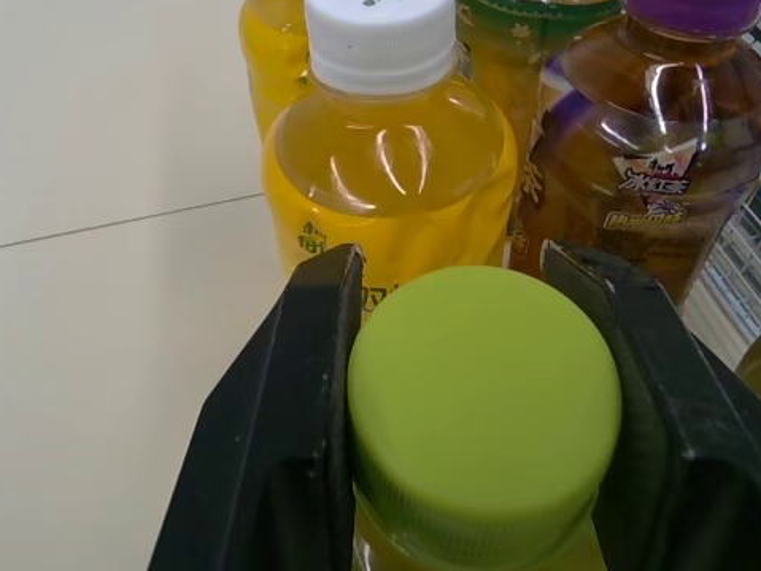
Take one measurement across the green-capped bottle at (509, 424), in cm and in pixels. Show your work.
True span ≈ 2.8 cm
Edge pixels: (351, 424), (620, 424)
Span in the image = 620 - 351 = 269 px
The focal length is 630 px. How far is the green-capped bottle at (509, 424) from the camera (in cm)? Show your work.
Depth = focal length * true span / span in the image = 630 * 2.8 / 269 = 6.6 cm
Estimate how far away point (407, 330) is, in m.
0.07
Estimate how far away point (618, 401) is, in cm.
6.8
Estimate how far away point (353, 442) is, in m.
0.07
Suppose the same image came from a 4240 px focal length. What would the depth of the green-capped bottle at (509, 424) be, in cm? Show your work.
Depth = focal length * true span / span in the image = 4240 * 2.8 / 269 = 44.1 cm
